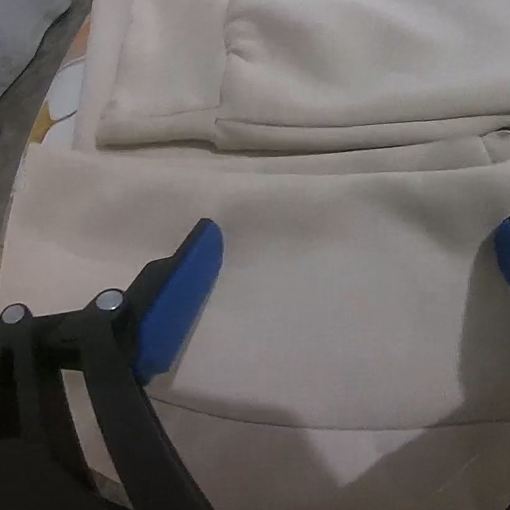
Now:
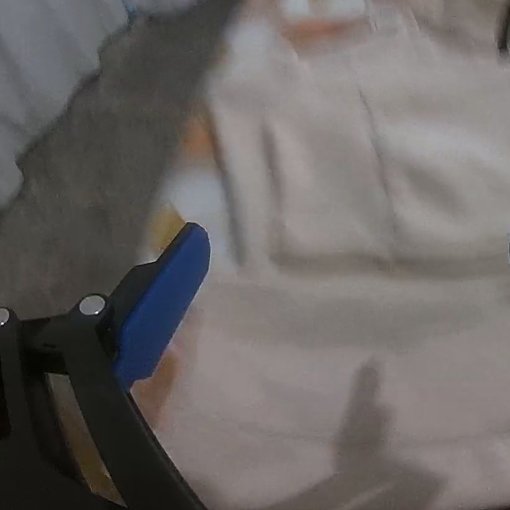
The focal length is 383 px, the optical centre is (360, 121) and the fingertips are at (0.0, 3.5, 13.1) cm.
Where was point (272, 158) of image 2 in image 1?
[126, 34]
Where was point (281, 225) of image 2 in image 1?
[113, 102]
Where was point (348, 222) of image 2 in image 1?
[180, 90]
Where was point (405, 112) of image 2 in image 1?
out of view
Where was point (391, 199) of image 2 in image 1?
[231, 57]
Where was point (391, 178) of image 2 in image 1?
[240, 34]
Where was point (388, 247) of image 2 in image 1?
[220, 119]
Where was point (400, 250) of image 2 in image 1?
[232, 118]
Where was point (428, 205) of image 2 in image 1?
[282, 64]
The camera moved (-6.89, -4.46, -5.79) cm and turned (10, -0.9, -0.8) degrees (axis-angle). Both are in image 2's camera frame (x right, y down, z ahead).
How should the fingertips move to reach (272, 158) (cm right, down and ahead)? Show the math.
Same point in image 1: (126, 34)
Lens distortion: too large to triangulate
Depth by eye ~ 25.0 cm
Right of the camera ~ -5.9 cm
Down from the camera ~ 2.5 cm
Offset = (right, down, depth) - fingertips = (-5.9, 2.5, 25.0) - (0.0, 3.5, 13.1) = (-5.9, -1.0, 11.9) cm
Between the fingers? no
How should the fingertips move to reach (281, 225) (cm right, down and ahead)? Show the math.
Same point in image 1: (113, 102)
Lens distortion: too large to triangulate
Depth by eye ~ 21.1 cm
Right of the camera ~ -4.6 cm
Down from the camera ~ 6.0 cm
Offset = (right, down, depth) - fingertips = (-4.6, 6.0, 21.1) - (0.0, 3.5, 13.1) = (-4.6, 2.5, 8.0) cm
Between the fingers? no
